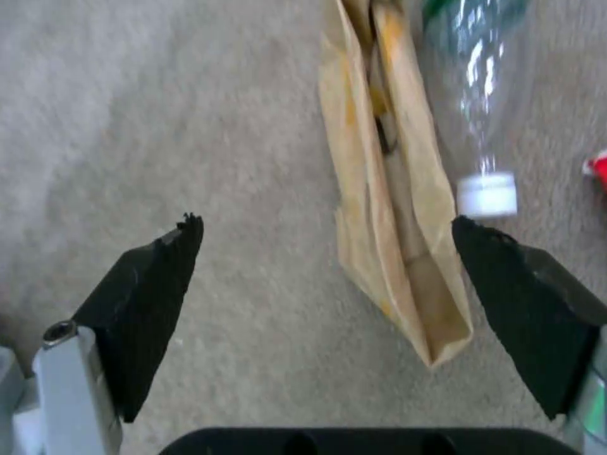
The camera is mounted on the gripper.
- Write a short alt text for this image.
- A gripper's black fingers reach over a grey floor where creased brown paper lies beside a clear plastic bottle.
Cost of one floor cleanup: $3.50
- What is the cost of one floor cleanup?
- $3.50
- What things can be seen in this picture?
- Folded brown paper, a clear bottle, a small red and white object, and black gripper fingers
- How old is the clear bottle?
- The photo can't show how old the bottle is.
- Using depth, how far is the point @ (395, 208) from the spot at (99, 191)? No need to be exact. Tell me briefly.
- Just about 273 millimetres.
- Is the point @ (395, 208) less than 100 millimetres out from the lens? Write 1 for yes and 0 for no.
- 0
